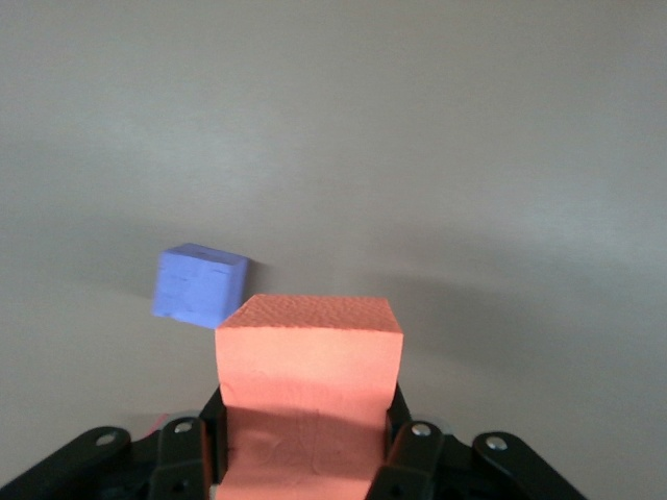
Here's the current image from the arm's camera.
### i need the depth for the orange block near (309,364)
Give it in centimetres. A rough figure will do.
12 centimetres

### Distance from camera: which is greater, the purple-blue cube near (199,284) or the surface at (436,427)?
The purple-blue cube near (199,284)

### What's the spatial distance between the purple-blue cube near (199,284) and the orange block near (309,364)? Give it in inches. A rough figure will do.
10 inches

